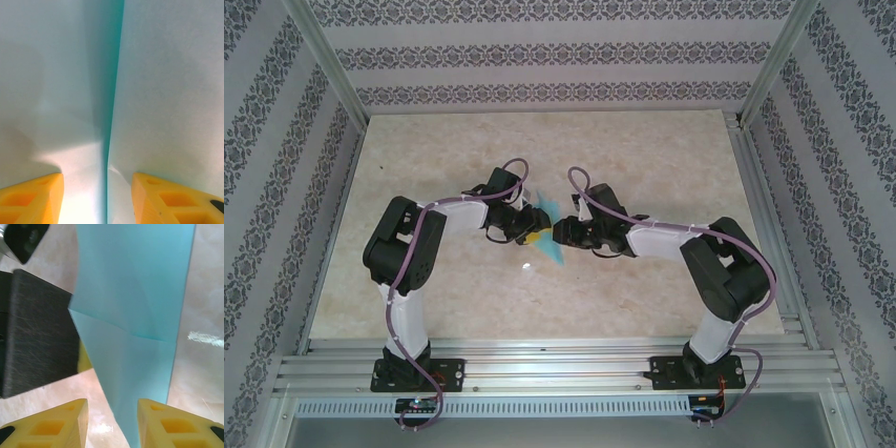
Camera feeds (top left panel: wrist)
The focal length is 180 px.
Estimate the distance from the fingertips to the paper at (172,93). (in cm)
~5.6 centimeters.
